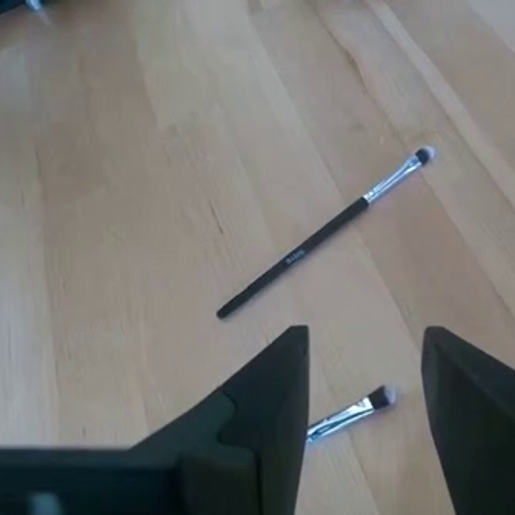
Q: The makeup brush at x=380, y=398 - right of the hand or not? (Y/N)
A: Y
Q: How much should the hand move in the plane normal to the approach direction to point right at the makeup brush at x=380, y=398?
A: right: 2 centimetres, down: 8 centimetres
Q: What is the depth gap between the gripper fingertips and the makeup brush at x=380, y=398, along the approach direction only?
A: 10 centimetres
